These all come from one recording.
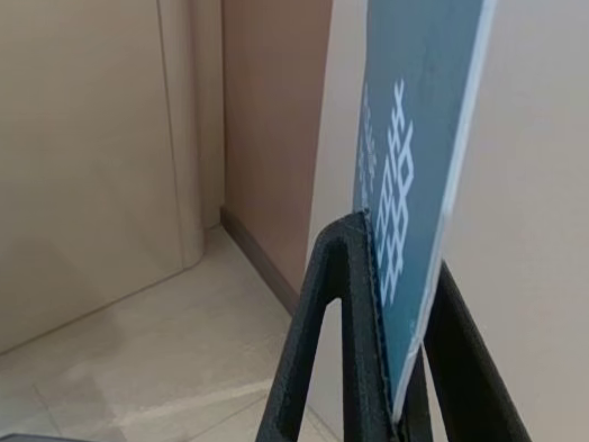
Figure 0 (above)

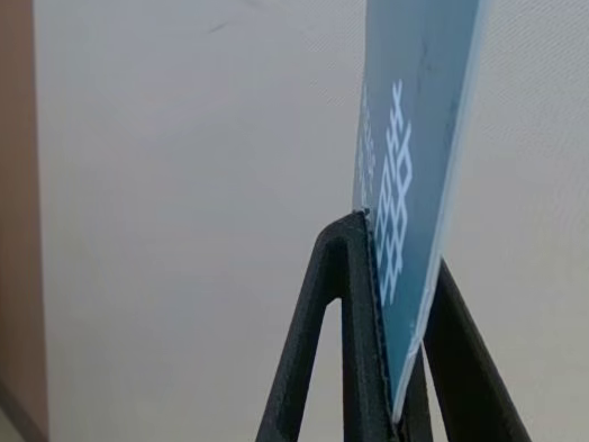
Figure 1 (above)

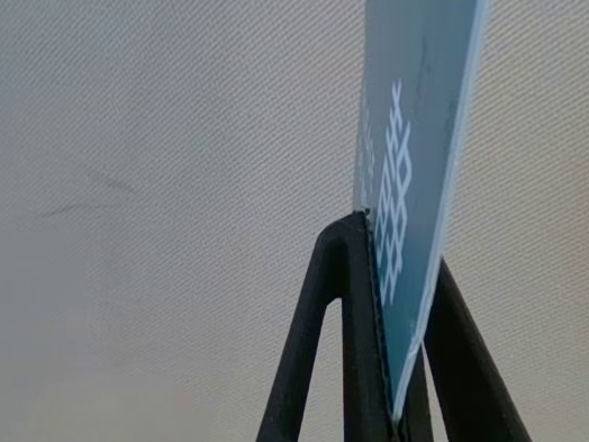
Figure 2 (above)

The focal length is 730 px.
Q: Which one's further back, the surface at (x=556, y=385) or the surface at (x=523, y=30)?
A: surface at (x=556, y=385)
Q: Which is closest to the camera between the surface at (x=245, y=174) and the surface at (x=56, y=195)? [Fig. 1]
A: surface at (x=245, y=174)
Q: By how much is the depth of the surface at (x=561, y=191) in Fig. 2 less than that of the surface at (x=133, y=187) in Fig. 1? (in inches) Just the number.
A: 11.0
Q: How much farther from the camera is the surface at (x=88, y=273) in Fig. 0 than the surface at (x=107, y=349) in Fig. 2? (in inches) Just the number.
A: 30.1
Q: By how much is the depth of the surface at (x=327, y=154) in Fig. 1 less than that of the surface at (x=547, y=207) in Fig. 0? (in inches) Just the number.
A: 5.4
